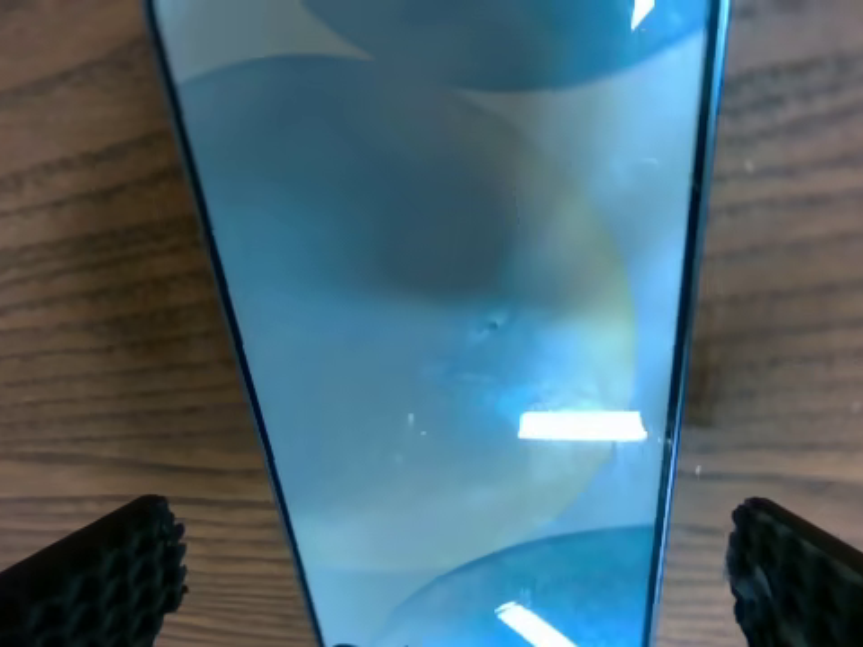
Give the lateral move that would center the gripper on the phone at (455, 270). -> Right: 0.004 metres
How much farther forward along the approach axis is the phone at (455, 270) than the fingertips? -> 0.014 metres
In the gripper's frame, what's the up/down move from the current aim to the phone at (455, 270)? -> Up: 0.040 metres
